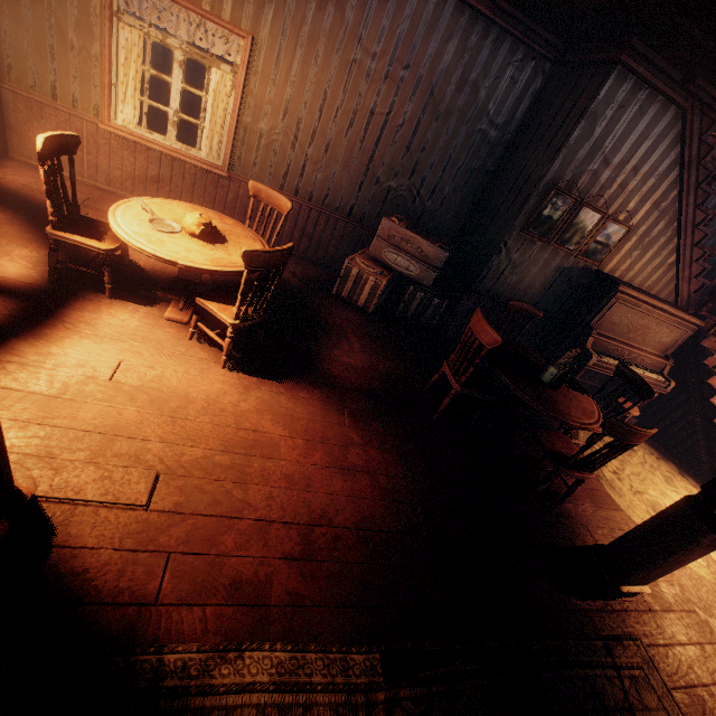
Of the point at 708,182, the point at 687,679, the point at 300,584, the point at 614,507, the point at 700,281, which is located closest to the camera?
the point at 300,584

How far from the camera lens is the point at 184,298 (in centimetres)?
365

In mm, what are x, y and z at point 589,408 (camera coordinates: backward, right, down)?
(-3902, 2518, 555)

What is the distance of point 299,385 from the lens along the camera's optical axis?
3568 mm

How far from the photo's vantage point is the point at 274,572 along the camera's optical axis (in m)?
2.18

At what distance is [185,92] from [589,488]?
470 inches

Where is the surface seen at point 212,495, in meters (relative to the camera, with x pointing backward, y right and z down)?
(-2.39, -0.97, 0.92)

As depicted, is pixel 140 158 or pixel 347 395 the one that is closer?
pixel 347 395

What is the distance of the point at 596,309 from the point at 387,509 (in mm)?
4522

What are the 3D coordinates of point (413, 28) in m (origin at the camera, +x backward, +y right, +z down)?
(-4.48, 0.69, -4.12)

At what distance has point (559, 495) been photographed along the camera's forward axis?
388 centimetres

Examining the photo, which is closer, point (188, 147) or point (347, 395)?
point (347, 395)

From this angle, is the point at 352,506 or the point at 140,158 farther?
the point at 140,158

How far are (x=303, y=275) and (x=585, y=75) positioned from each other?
4.34 m

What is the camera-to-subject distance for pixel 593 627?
9.11ft

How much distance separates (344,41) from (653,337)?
6208mm

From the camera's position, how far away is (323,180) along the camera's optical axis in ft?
17.8

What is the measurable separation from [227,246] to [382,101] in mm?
3258

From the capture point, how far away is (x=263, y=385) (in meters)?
3.37

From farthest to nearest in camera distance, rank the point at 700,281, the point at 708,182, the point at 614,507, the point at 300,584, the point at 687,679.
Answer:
the point at 700,281 > the point at 708,182 > the point at 614,507 > the point at 687,679 > the point at 300,584

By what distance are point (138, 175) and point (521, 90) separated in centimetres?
553

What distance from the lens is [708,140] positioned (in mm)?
4375

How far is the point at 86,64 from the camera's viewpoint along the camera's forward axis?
14.2 feet
